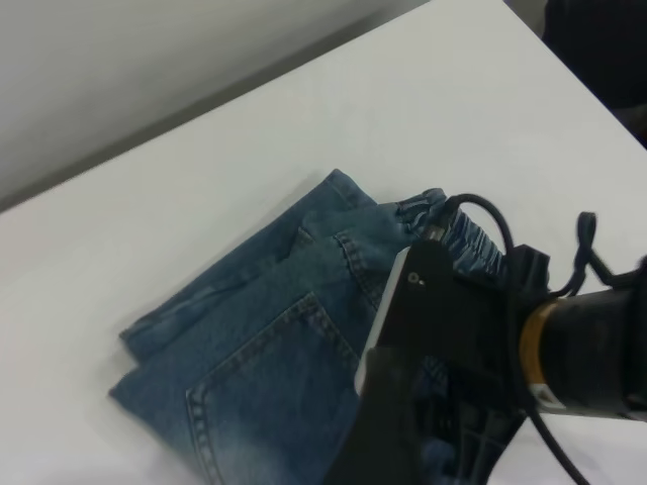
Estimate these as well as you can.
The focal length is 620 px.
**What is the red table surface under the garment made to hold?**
The surface under the garment is white, not red, and it is holding a folded piece of denim clothing.

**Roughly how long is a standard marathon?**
About 42 kilometres

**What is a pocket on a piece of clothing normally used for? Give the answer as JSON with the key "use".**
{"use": "carrying small items"}

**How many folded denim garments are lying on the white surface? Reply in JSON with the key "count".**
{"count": 1}

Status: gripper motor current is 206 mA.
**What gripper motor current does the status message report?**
The reported gripper motor current is 206 mA.

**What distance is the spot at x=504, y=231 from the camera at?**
Approx. 50.5 cm.

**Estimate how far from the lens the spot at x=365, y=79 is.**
Approx. 55.8 cm.

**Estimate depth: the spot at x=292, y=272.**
Approx. 43.4 cm.

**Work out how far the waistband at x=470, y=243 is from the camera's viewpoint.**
Approx. 48.2 cm.

